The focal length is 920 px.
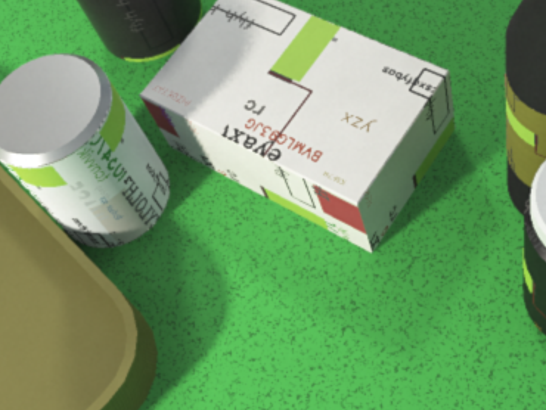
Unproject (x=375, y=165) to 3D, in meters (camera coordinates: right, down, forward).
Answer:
(0.055, -0.021, 0.492)

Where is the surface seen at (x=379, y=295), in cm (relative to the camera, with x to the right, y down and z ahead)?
(6.1, 5.2, 52.3)

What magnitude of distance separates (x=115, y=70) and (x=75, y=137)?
173mm

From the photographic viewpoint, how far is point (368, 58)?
1.727ft

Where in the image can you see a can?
(77,149)

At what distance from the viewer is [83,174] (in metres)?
0.50

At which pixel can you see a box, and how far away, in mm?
(304, 112), 518 mm

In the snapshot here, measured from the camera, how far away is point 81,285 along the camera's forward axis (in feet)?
1.86

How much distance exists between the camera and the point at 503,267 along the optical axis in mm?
514

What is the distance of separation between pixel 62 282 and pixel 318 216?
0.16 m

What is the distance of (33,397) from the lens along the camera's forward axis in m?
0.54

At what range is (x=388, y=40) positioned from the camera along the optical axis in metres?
0.61

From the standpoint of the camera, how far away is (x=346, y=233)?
535 mm

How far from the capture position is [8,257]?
589 millimetres
